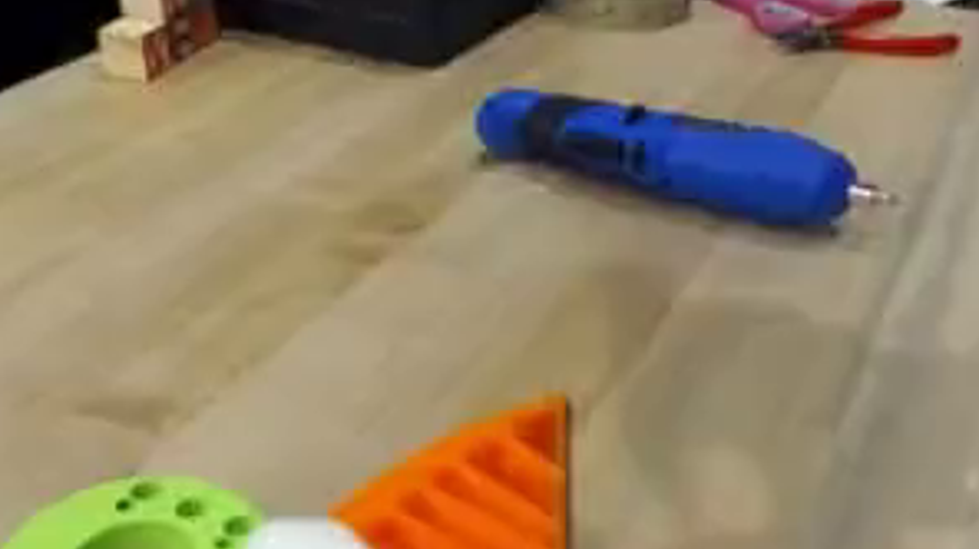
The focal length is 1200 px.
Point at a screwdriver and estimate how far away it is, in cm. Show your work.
Pixel: (768, 176)
Endpoints: (479, 127), (890, 196)
Apparent size = √((890 − 479)² + (196 − 127)²) = 417 px
Physical size ≈ 22.2 cm
Distance = focal length × physical size / apparent size = 1200 × 22.2 / 417 = 63.9 cm
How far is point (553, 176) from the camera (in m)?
0.66
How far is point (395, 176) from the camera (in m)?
0.65
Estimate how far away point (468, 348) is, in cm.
51.1
